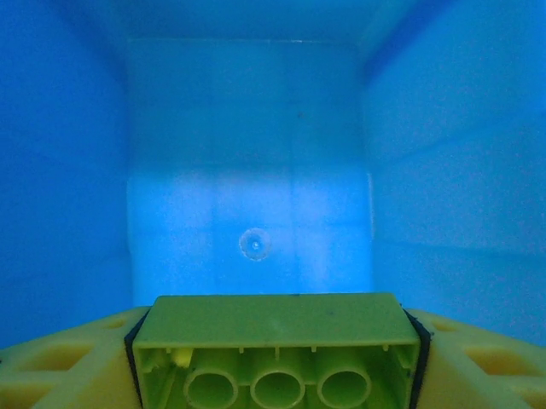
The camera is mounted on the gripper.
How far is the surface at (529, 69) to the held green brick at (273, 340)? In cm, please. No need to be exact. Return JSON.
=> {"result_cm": 9}
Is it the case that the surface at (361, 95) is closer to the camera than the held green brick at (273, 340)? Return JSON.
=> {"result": false}
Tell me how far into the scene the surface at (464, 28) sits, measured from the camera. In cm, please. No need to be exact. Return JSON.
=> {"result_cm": 10}
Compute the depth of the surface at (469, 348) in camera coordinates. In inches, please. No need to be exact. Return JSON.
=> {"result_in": 3}
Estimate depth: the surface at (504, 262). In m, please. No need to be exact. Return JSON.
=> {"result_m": 0.10}
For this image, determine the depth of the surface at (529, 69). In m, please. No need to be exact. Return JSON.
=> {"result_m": 0.08}
